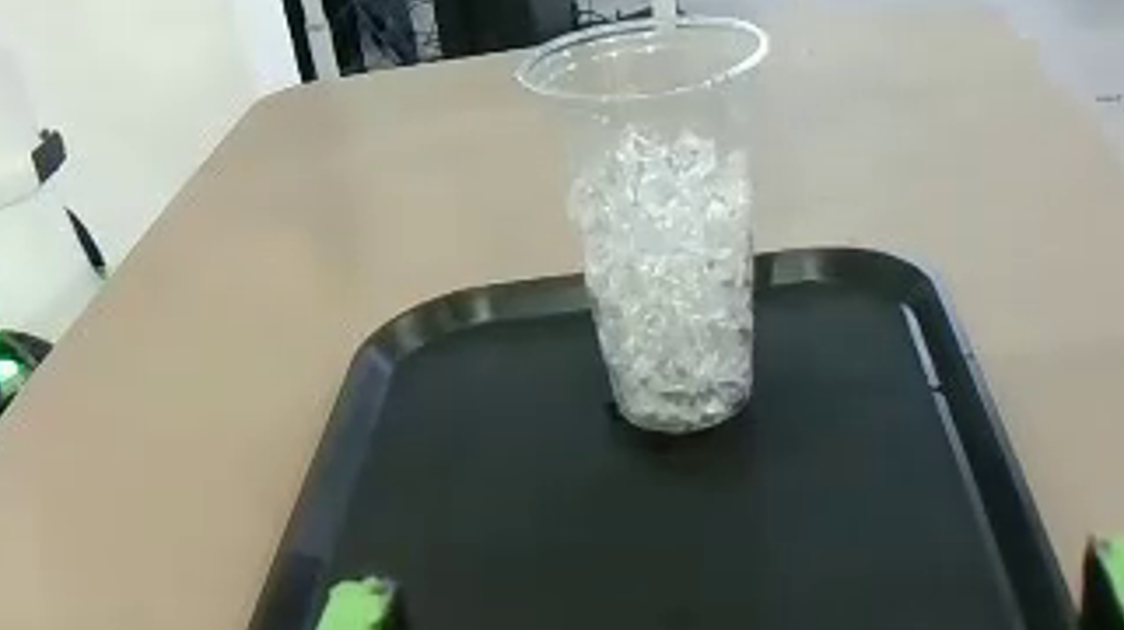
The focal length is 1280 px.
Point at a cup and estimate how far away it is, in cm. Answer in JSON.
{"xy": [653, 96], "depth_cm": 42.7}
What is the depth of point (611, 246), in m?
0.447
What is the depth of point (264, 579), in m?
0.432
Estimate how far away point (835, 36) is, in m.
0.896
